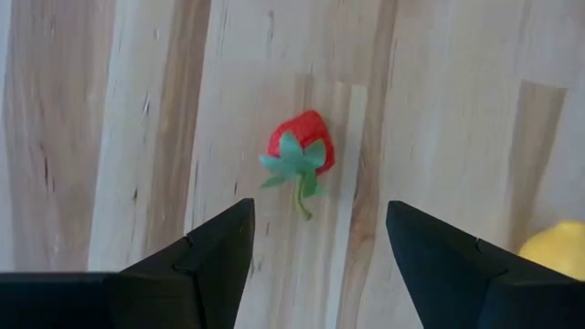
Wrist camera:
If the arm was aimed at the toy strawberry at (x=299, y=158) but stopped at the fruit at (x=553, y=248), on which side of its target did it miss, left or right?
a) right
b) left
a
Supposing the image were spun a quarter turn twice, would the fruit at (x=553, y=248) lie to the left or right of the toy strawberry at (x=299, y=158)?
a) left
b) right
a
